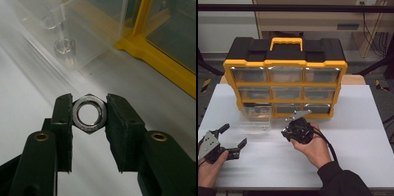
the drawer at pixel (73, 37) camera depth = 13.9 cm.
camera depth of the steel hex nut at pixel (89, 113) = 18.6 cm.
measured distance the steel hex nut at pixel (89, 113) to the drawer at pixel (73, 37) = 8.0 cm.
